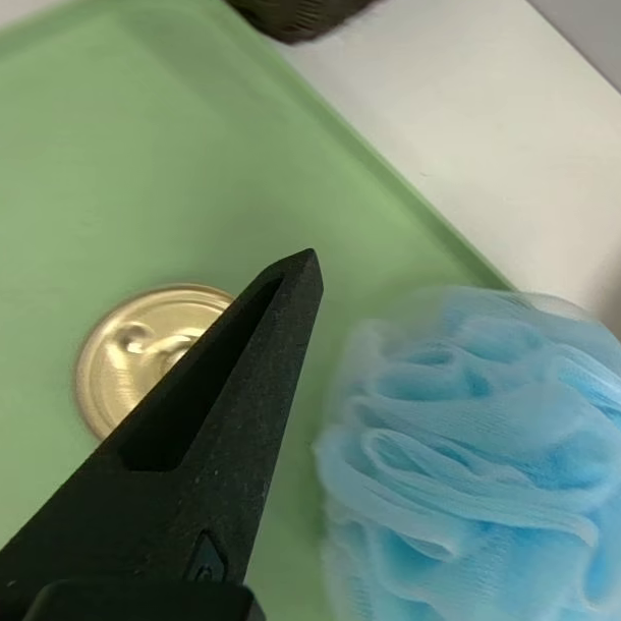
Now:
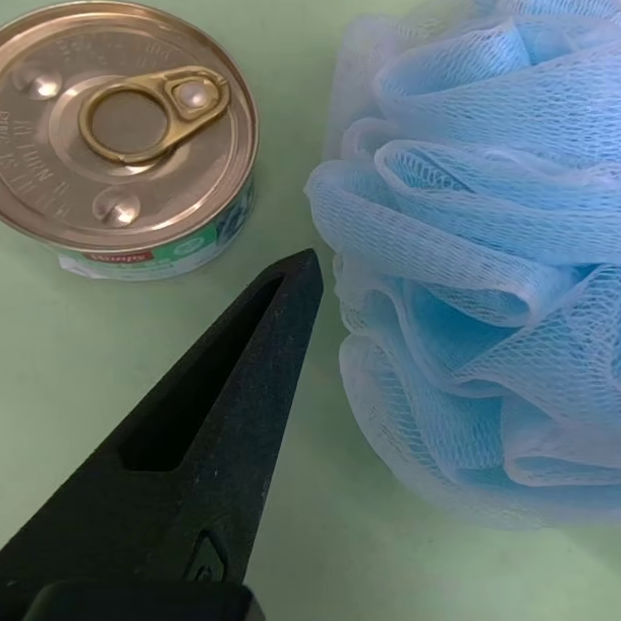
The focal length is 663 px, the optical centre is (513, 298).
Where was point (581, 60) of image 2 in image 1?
[496, 401]
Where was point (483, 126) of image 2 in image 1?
[434, 430]
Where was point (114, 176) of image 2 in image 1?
hidden
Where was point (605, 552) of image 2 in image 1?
out of view
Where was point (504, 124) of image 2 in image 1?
[448, 431]
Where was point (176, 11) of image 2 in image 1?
[226, 264]
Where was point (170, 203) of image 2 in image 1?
hidden
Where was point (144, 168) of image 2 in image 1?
hidden
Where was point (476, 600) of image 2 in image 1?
out of view
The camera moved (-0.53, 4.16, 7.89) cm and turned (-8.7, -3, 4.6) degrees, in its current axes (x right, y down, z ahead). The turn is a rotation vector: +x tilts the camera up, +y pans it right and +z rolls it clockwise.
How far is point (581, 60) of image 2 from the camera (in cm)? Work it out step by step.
In image 1: (496, 401)
Lens distortion: small
Without the rotation = (496, 401) rotated by (8.7, 3, -4.6) degrees = (535, 299)
Parallax in y = 299 - 60 = 239 px
Pixels from centre = 299 - 298 = 1 px
Depth = (focal length * move down - pixels from centre * move ahead) / parallax = (663 * 4.16 - 1 * 7.89) / 239 = (2758.08 - 7.89) / 239 = 2750.19 / 239 = 11.5 cm
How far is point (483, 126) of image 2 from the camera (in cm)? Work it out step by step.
In image 1: (434, 430)
Lens distortion: small
Without the rotation = (434, 430) rotated by (8.7, 3, -4.6) degrees = (477, 332)
Parallax in y = 332 - 126 = 206 px
Pixels from centre = 332 - 298 = 34 px
Depth = (focal length * move down - pixels from centre * move ahead) / parallax = (663 * 4.16 - 34 * 7.89) / 206 = (2758.08 - 268.26) / 206 = 2489.82 / 206 = 12.1 cm
